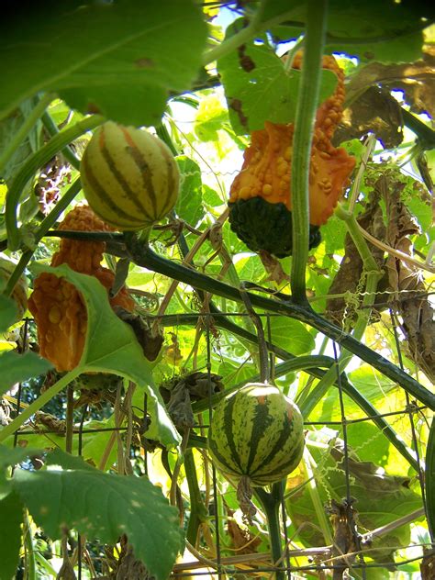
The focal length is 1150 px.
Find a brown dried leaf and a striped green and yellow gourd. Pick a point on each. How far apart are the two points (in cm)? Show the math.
Brown dried leaf: at (355, 265), depth ≈ 120.9 cm
Striped green and yellow gourd: at (128, 176), depth ≈ 91.8 cm
Difference in the image plane ≈ 22.6 cm
Depth difference = 120.9 − 91.8 = 29.1 cm
Total distance = √(difference in the image plane² + depth difference²) = √(22.6² + 29.1²) = 36.8 cm
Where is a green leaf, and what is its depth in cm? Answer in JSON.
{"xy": [114, 346], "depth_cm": 96.3}
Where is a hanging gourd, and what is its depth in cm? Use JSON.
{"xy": [274, 178], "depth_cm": 97.6}
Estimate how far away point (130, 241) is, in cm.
99.5
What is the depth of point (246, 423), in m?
0.954
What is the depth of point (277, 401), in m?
0.960
